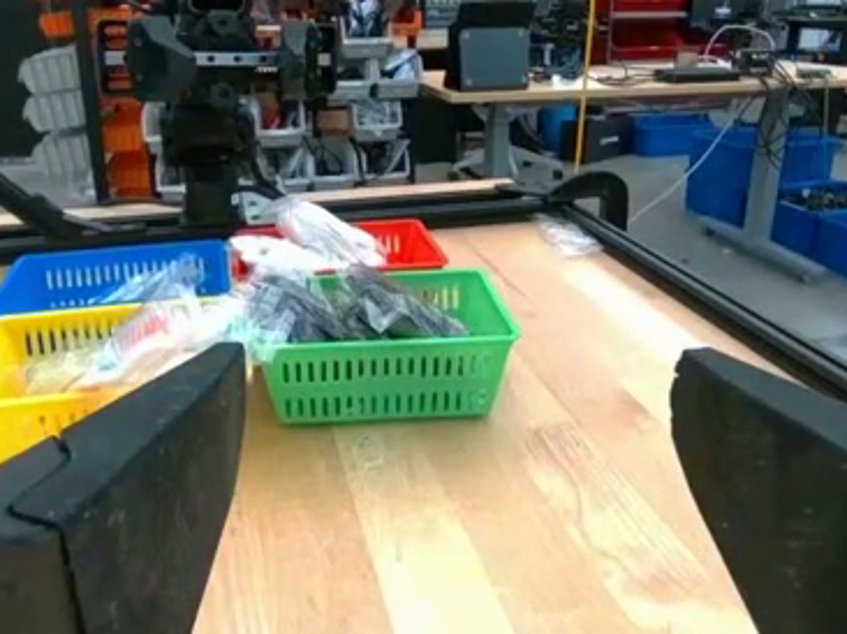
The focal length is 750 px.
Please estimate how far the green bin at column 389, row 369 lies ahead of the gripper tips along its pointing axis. Along where the gripper points, the separation between its tips and the green bin at column 389, row 369 is 270 millimetres.
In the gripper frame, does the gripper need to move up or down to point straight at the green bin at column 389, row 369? To aim directly at the green bin at column 389, row 369, the end effector must shift, in its own frame, down.
